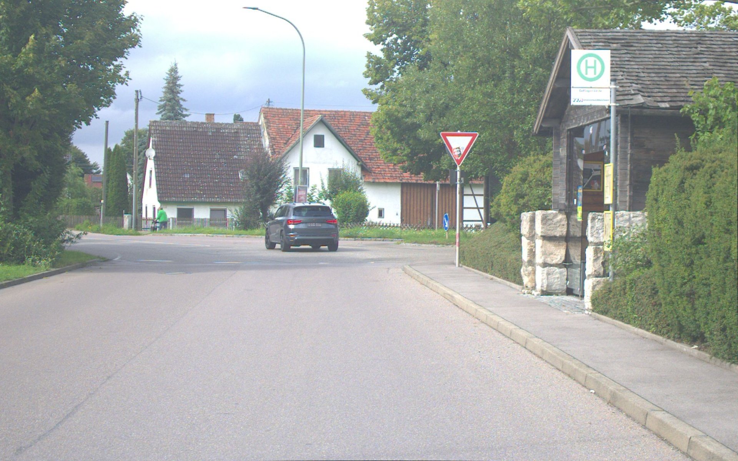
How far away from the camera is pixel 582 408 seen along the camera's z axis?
9943 mm

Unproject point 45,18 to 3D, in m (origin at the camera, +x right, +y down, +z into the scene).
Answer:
(-7.55, -4.86, 31.00)

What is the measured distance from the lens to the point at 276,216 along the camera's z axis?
69482 millimetres

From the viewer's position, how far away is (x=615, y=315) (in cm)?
1547

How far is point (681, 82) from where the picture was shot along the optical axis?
16.9 meters

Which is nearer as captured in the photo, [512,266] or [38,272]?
[512,266]

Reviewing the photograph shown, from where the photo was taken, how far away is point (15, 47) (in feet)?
101

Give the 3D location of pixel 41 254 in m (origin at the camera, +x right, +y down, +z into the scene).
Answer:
(-7.74, 0.68, 31.33)

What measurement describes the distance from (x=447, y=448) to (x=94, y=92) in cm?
2505

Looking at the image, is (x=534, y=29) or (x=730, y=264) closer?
(x=730, y=264)

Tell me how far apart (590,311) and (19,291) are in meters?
11.1

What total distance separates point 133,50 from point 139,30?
0.53 m

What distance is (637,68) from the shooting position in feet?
56.7

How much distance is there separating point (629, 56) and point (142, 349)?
307 inches

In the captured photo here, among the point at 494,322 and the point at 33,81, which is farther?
the point at 33,81

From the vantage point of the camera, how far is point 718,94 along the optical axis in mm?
16076

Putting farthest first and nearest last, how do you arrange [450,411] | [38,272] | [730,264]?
[38,272] → [730,264] → [450,411]

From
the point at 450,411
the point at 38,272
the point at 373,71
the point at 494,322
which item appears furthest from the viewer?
the point at 373,71

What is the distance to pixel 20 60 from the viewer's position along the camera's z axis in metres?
29.9

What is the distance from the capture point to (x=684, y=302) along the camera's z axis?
40.1 feet

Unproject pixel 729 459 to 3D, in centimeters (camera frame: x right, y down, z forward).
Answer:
(205, 131, 743)

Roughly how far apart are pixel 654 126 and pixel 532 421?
312 inches

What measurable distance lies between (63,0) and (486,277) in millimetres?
12767
